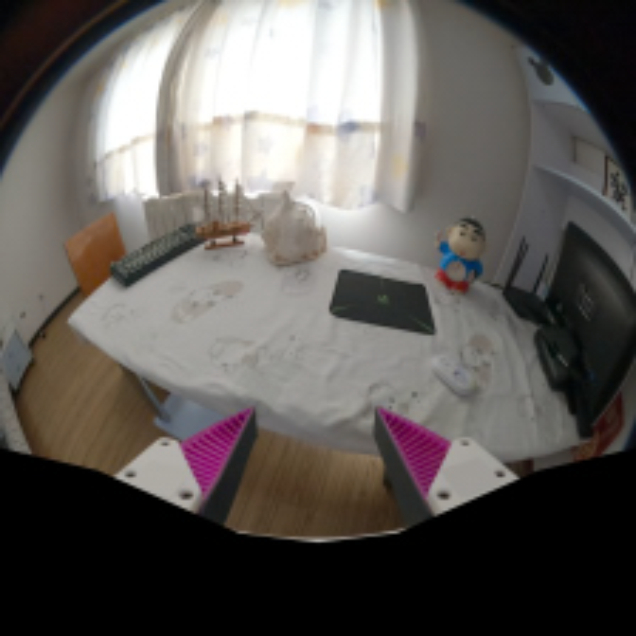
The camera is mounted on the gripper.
the white bag at (x=293, y=228) distance from viewpoint = 637mm
depth of the dark keyboard at (x=157, y=256) = 609mm
the spot at (x=484, y=387) range from camera = 411mm
sensor-to-spot at (x=191, y=191) distance = 922mm
more remote of the spot at (x=256, y=185) and the spot at (x=344, y=430) = the spot at (x=256, y=185)
point-to-point distance the white bag at (x=293, y=228)–the spot at (x=393, y=273) = 316mm
the spot at (x=143, y=444) z distance from camera = 879mm
the dark keyboard at (x=157, y=256) ↔ the spot at (x=256, y=185) distance = 509mm
